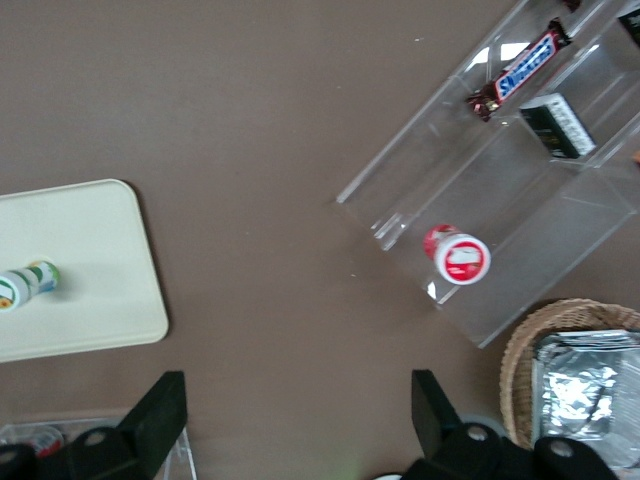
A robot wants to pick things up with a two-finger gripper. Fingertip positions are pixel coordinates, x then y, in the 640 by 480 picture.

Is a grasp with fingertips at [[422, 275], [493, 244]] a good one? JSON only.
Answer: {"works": true}

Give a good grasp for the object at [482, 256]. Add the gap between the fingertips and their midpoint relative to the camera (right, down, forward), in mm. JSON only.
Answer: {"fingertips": [[433, 278], [478, 229]], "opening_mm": 75, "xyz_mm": [151, 16, 444]}

